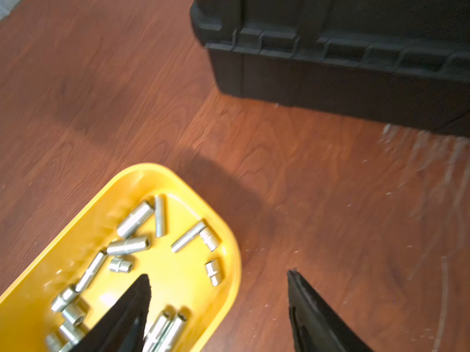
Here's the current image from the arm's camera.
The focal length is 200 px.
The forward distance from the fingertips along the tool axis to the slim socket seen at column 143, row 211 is 13.6 centimeters.
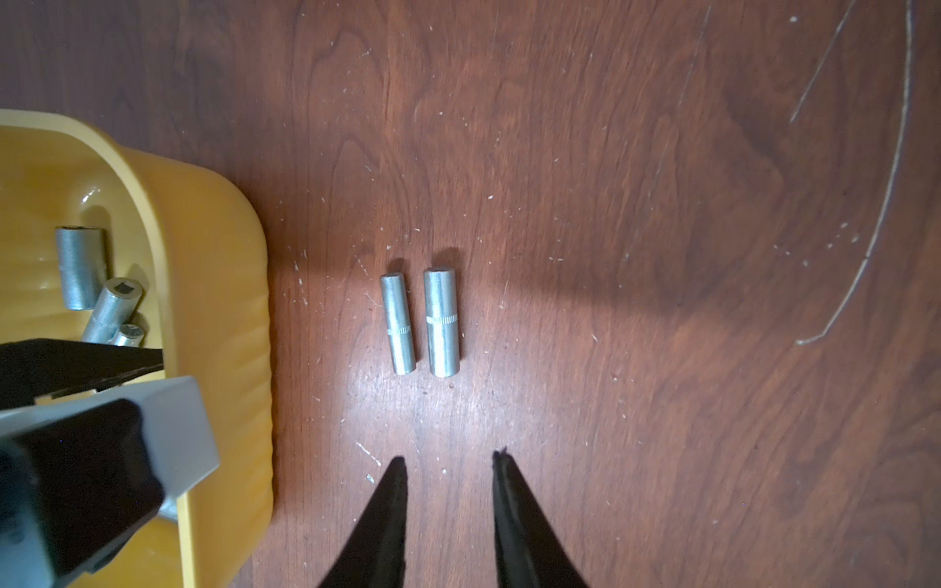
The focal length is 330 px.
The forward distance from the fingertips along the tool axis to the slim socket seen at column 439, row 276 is 7.1 centimeters.
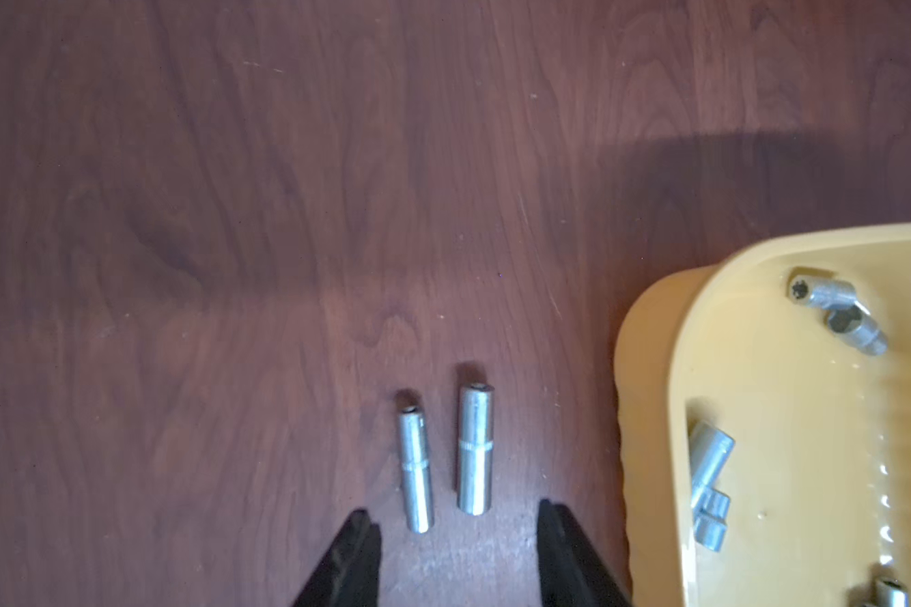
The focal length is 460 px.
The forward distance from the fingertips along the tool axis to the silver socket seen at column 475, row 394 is 8.4 centimeters.
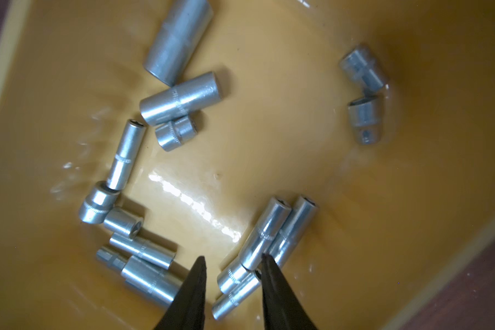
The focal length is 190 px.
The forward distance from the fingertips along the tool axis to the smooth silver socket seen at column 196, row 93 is 4.7 centimeters.
